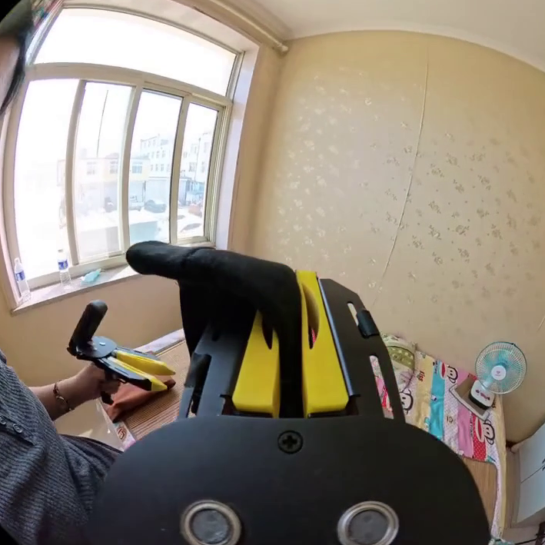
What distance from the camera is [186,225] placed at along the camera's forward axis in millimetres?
1716

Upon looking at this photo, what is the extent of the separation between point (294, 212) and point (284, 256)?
381 millimetres

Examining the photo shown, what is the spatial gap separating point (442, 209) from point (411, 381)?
3.471 feet

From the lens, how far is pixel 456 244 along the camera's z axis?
100.2cm

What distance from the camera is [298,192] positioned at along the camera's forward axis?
5.306 ft

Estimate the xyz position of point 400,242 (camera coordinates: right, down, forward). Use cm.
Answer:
(81.7, -19.7, 122.7)

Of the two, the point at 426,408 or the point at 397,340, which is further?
the point at 397,340

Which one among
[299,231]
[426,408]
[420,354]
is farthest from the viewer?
[299,231]

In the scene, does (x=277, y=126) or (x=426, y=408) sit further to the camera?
(x=277, y=126)

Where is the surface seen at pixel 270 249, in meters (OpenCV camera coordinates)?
(-0.022, -0.203, 1.907)

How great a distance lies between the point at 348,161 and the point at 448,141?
0.691m

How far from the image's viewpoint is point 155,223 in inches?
58.15

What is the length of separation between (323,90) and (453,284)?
166.7 centimetres

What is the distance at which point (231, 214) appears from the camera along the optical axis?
1.770 metres

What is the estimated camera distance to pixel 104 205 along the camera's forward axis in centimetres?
113.4

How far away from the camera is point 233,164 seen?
1605 millimetres

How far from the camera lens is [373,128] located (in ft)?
3.808
